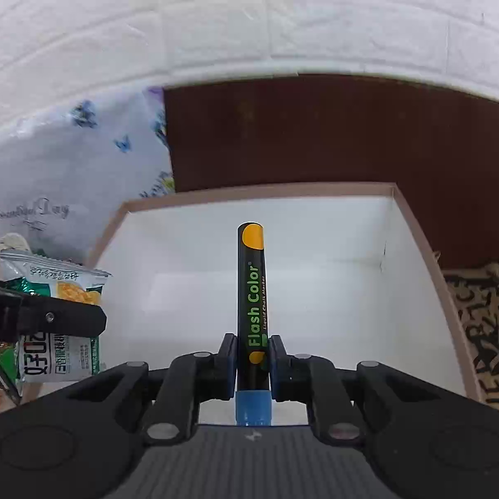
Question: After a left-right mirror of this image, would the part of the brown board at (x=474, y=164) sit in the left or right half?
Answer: Left

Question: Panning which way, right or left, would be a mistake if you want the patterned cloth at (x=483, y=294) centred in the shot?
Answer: Left

